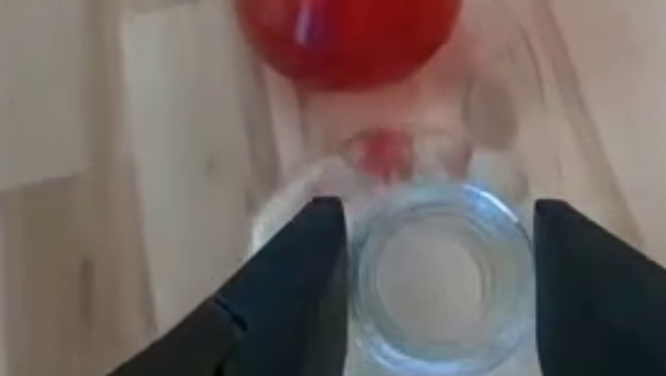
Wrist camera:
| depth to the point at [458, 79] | 24.8 cm |
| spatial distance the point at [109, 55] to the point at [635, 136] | 16.9 cm |
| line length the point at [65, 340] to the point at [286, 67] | 10.2 cm |
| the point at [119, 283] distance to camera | 24.3 cm |
